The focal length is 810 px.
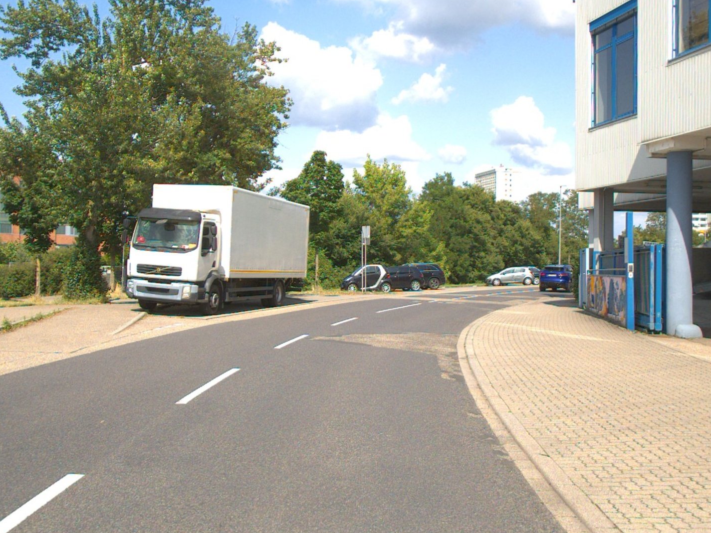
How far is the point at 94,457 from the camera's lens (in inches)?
246

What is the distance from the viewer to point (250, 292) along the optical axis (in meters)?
27.6

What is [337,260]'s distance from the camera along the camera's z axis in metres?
62.4

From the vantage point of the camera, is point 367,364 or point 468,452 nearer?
point 468,452

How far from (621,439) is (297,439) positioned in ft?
9.92

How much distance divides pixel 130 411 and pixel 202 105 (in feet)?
68.7

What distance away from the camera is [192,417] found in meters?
8.00

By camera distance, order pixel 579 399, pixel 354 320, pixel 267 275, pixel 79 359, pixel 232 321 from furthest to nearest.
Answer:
pixel 267 275
pixel 354 320
pixel 232 321
pixel 79 359
pixel 579 399

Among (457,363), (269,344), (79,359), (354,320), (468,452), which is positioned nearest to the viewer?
(468,452)

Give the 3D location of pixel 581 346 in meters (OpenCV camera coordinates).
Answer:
(4.56, 1.54, 16.32)

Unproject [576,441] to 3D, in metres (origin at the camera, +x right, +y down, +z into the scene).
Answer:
(2.07, 1.56, 7.61)

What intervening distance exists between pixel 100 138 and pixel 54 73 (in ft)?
27.3

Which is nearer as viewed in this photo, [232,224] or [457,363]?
[457,363]

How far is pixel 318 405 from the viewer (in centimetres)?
881

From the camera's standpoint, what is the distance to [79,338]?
51.8 ft

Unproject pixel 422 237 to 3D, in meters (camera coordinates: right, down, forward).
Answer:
(5.58, -2.29, 66.88)

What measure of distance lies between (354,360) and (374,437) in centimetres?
585

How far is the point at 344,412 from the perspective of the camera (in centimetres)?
852

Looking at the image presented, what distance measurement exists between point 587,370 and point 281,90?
73.1 feet

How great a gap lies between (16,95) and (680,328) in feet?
76.5

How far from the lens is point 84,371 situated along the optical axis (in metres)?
11.1

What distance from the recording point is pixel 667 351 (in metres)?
15.1

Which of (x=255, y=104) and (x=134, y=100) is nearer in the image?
(x=134, y=100)
